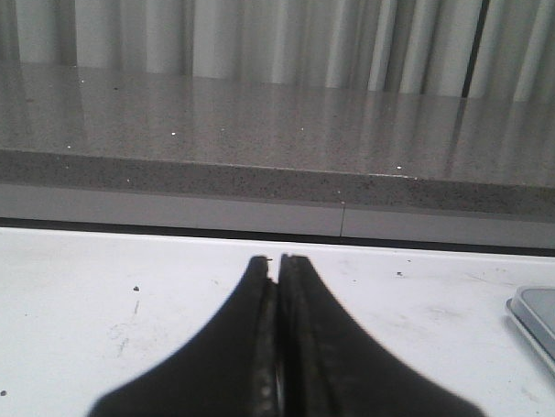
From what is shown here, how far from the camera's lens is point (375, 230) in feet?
1.85

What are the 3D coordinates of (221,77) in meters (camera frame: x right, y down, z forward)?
(-0.144, -0.334, 1.134)

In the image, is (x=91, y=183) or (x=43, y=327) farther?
(x=91, y=183)

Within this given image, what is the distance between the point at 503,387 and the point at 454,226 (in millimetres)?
235

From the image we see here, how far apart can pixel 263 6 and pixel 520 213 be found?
799mm

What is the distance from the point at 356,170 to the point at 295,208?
0.287 feet

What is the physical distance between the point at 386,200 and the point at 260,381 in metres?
0.49

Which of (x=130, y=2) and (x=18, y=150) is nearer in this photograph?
(x=18, y=150)

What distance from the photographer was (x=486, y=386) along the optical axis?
0.36 m

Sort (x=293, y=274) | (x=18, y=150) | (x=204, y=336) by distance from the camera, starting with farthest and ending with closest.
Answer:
(x=18, y=150), (x=293, y=274), (x=204, y=336)

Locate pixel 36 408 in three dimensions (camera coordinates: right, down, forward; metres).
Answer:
(-0.166, 0.137, 0.320)

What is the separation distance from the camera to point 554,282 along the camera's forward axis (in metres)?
0.52

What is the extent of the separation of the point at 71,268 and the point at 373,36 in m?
0.91

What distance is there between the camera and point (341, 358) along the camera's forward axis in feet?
0.24

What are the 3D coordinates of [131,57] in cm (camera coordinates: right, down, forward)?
(-37.1, -38.4, 113.4)

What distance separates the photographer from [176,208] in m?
0.55

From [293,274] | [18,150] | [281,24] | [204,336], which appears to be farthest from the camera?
[281,24]

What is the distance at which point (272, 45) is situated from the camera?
109.5cm

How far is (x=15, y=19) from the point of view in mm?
1083

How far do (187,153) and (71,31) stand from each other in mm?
785

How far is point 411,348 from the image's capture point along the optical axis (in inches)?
15.70

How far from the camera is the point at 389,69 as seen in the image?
3.742ft
